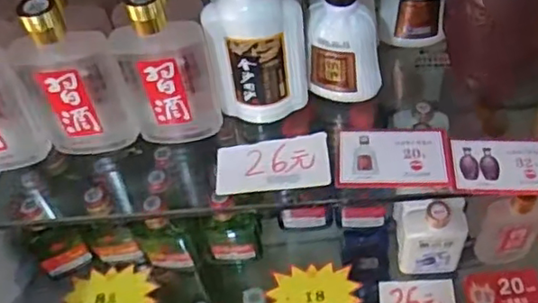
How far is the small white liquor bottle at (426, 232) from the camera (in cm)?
65.5
